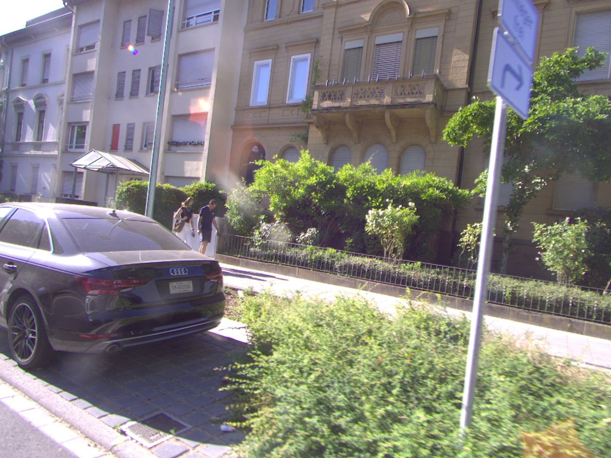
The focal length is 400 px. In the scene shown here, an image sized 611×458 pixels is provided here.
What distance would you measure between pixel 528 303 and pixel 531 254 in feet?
14.6

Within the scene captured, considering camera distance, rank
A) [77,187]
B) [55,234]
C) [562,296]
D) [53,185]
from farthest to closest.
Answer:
1. [53,185]
2. [77,187]
3. [562,296]
4. [55,234]

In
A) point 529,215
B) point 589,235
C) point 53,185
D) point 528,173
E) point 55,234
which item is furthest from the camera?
point 53,185

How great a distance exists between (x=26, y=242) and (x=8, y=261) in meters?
0.24

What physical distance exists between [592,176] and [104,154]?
2029cm

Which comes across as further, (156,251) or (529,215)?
(529,215)

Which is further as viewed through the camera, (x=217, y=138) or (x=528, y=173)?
(x=217, y=138)

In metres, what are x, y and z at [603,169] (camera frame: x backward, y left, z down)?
(-8.11, -6.31, -1.21)

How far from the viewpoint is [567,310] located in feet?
23.3

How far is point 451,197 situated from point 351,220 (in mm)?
2944

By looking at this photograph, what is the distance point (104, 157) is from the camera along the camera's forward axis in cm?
1963

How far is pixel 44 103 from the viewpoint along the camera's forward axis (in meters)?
28.1

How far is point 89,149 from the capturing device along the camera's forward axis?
75.4ft

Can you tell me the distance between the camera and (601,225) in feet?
30.0

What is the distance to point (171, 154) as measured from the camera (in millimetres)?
19153

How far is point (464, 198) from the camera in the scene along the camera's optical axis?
36.0ft

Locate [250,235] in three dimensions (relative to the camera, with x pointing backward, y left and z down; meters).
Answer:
(-11.84, 1.60, 0.19)

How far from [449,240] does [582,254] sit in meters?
3.94

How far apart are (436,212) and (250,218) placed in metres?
5.41

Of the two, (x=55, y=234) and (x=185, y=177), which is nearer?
(x=55, y=234)

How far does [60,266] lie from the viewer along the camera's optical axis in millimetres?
3528

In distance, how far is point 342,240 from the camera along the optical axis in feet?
41.9

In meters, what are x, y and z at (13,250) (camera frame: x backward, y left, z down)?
(-3.95, 2.79, 0.20)
